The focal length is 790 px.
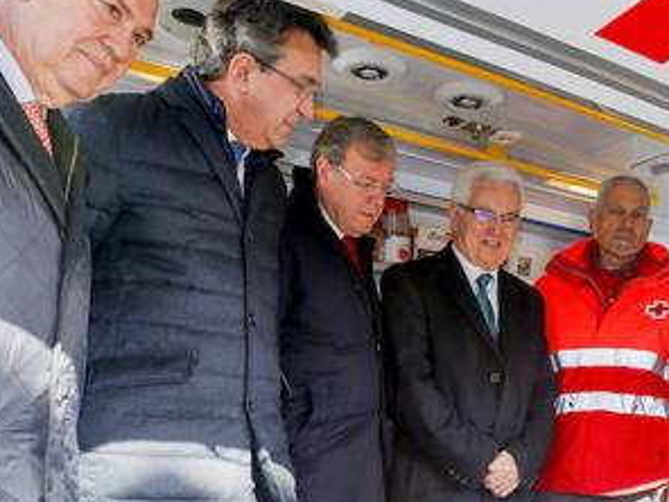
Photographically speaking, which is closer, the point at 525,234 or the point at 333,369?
the point at 333,369

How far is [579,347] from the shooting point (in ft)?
8.16

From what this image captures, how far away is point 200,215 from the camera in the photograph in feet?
5.13

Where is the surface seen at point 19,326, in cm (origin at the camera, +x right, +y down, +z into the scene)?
(-43, 10, 113)

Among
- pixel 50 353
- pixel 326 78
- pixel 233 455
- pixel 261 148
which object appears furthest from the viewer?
pixel 326 78

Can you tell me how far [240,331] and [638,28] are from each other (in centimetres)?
88

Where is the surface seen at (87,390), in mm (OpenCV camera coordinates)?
(-424, 241, 1407)

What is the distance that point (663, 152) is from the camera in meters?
2.74

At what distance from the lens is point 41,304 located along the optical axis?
1173 mm

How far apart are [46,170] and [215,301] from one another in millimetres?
400

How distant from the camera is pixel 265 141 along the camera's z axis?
1.80 m

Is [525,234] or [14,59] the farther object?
[525,234]

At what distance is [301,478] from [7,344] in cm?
90

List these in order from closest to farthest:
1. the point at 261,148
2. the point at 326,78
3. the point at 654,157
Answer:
the point at 261,148, the point at 326,78, the point at 654,157

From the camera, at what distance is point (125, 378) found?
1.41 metres

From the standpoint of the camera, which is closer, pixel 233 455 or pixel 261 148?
pixel 233 455

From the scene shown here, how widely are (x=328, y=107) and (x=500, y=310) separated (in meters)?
0.83

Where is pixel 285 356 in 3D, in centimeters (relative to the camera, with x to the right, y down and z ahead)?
(-11, 25, 190)

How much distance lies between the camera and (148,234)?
1.51 metres

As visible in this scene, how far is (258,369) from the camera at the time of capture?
1.52m

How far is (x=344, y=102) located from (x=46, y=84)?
1.28m

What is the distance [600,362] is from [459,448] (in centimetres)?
68

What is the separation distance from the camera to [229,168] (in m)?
1.64
